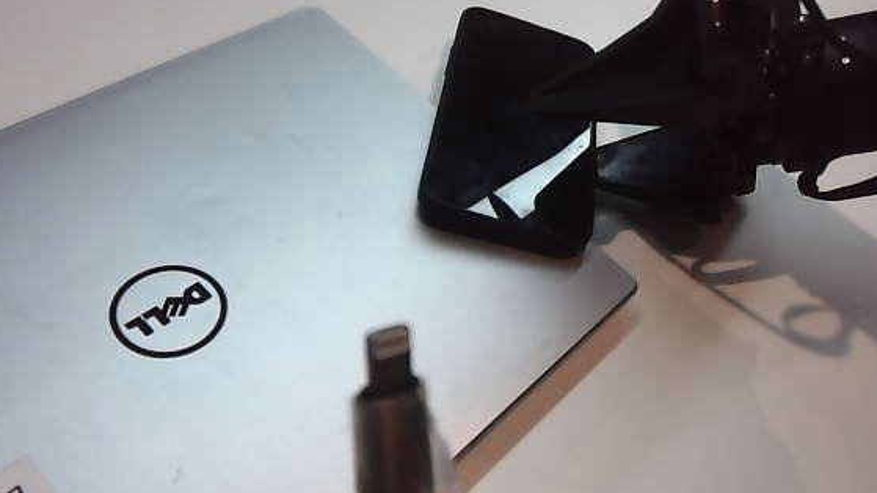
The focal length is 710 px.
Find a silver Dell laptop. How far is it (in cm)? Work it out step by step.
Location: (193, 234)
Endpoints: (36, 465), (426, 102)
Size in the image = √((426 - 36)² + (465 - 102)²) = 533 px
Actual size ≈ 22.7 cm
Depth = focal length · actual size / size in the image = 710 · 22.7 / 533 = 30.2 cm
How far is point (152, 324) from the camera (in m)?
0.262
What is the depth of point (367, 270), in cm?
29.5
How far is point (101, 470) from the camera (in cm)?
23.2
